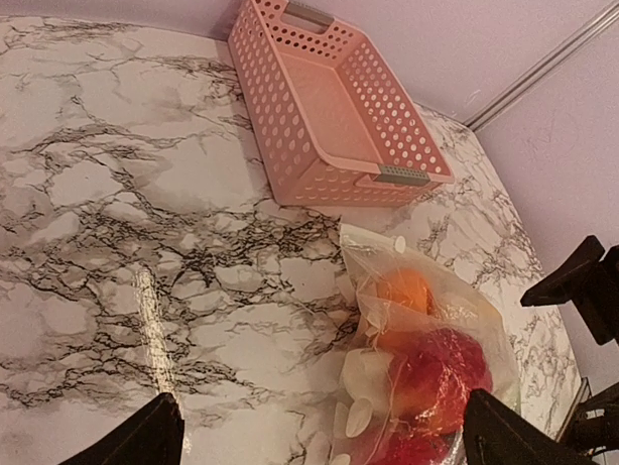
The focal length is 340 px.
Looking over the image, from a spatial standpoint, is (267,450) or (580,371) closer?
(267,450)

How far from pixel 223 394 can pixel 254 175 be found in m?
0.20

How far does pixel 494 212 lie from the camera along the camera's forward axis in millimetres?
623

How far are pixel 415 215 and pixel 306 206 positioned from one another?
177mm

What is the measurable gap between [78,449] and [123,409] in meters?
0.04

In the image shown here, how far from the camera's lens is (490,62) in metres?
0.62

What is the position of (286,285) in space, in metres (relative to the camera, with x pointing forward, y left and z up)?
(0.282, 0.019, -0.045)

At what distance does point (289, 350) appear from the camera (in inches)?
10.02

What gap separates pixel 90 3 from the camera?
29.2 cm

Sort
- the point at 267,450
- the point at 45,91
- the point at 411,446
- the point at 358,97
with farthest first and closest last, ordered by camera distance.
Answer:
the point at 358,97 > the point at 45,91 > the point at 267,450 > the point at 411,446

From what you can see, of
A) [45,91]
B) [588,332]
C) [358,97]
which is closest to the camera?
[45,91]

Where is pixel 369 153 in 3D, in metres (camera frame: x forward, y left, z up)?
(0.444, -0.080, 0.106)

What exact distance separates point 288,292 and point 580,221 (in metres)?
0.73

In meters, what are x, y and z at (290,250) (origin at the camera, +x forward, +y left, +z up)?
(0.302, 0.017, -0.016)

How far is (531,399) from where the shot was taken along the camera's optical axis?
1.334 ft

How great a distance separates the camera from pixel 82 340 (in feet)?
0.58

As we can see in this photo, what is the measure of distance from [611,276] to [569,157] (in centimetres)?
60.7

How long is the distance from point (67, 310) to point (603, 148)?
947mm

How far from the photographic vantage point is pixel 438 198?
0.50 meters

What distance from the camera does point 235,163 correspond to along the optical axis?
1.031ft

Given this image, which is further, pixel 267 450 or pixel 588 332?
pixel 588 332

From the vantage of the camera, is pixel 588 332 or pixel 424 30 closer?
pixel 424 30

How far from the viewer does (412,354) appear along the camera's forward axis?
0.20 m
